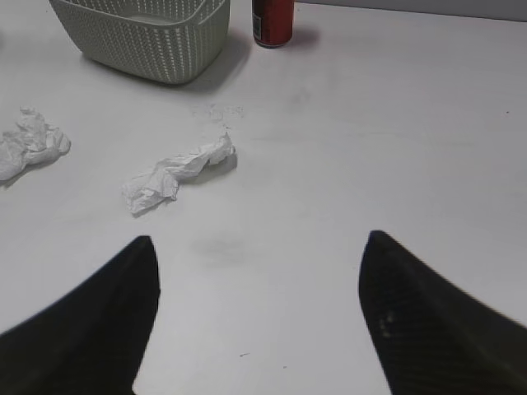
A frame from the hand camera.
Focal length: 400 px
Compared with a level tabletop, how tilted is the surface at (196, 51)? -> ~78°
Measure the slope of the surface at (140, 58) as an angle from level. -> ~88°
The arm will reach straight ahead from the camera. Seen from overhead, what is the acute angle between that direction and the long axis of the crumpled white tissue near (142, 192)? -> ~65°
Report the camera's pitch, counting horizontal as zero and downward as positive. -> ~53°
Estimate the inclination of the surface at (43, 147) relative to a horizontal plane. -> ~23°
